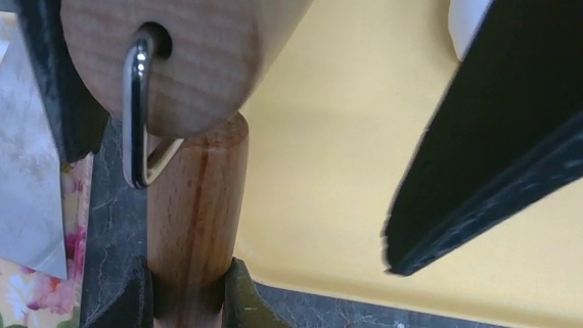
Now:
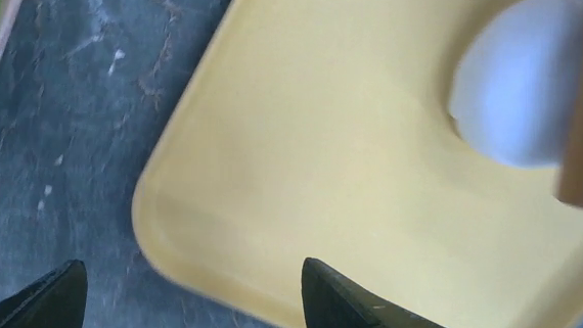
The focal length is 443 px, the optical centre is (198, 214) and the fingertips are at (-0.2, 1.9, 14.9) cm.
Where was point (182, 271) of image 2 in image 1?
[274, 276]
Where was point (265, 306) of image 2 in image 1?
[363, 290]
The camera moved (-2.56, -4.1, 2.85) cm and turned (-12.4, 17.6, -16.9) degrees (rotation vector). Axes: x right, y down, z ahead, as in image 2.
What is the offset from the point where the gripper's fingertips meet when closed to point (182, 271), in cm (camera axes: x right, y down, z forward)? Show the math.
Match in image 1: (274, 276)
Lens distortion: small
With the camera's turn undone = (274, 276) rotated by (12.4, -17.6, 16.9) degrees = (131, 179)
Parallax in y = 179 − 271 = -92 px
Pixels from centre = 179 − 214 = -35 px
Depth = (focal length × move down − pixels from centre × move ahead) ÷ parallax = (443 × (-4.1) − (-35) × 2.85) ÷ (-92) = (-1816.3 − (-99.75)) ÷ (-92) = -1716.55 ÷ (-92) = 18.7 cm
Right of the camera = (x − centre x) × depth ÷ focal length = (182 − 198) × 18.7 ÷ 443 = -0.7 cm
Down from the camera = (y − centre y) × depth ÷ focal length = (271 − 214) × 18.7 ÷ 443 = 2.4 cm
From the fingertips = (right, down, depth) − fingertips = (-0.7, 2.4, 18.7) − (-0.2, 1.9, 14.9) = (-0.5, 0.5, 3.8) cm
Would closing now pinch that exact spot? no
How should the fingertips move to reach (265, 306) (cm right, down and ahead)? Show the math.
Match in image 1: (363, 290)
Lens distortion: small
With the camera's turn undone = (363, 290) rotated by (12.4, -17.6, 16.9) degrees = (206, 214)
Parallax in y = 214 − 306 = -92 px
Pixels from centre = 214 − 214 = 0 px
Depth = (focal length × move down − pixels from centre × move ahead) ÷ parallax = (443 × (-4.1) − 0 × 2.85) ÷ (-92) = (-1816.3 − 0) ÷ (-92) = -1816.3 ÷ (-92) = 19.7 cm
Right of the camera = (x − centre x) × depth ÷ focal length = (265 − 198) × 19.7 ÷ 443 = 3.0 cm
Down from the camera = (y − centre y) × depth ÷ focal length = (306 − 214) × 19.7 ÷ 443 = 4.1 cm
From the fingertips = (right, down, depth) − fingertips = (3.0, 4.1, 19.7) − (-0.2, 1.9, 14.9) = (3.2, 2.2, 4.8) cm
Would closing now pinch that exact spot? no
